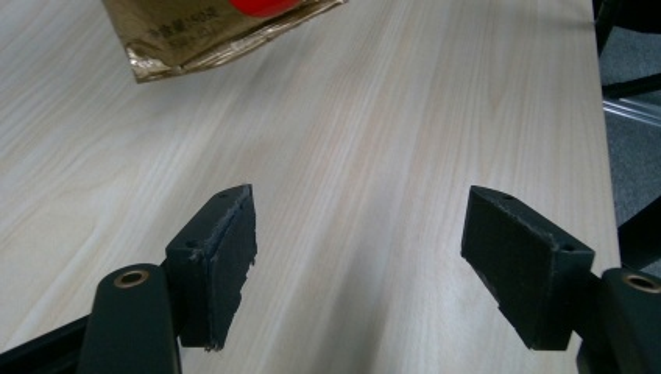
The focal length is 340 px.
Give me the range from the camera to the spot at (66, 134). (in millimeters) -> 167 millimeters
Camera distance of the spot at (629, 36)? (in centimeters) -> 133.7 centimeters
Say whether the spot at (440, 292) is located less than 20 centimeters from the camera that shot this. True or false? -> true
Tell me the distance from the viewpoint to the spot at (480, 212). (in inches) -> 3.7 inches
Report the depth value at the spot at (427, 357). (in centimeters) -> 13.2 centimeters
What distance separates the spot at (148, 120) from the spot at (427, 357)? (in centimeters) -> 17.3 centimeters
